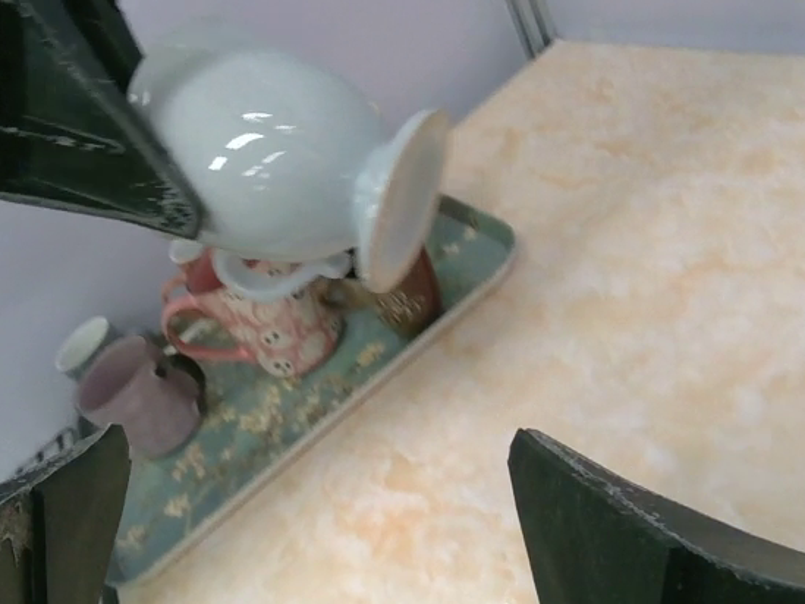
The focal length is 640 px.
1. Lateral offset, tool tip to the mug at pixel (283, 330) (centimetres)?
3.9 cm to the left or so.
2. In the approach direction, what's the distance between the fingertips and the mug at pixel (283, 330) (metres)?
0.271 m in the pointing direction.
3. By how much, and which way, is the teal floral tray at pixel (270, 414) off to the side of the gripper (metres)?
Roughly 0.054 m to the left for the teal floral tray at pixel (270, 414).
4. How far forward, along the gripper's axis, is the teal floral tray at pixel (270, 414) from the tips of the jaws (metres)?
I'd say 0.238 m.
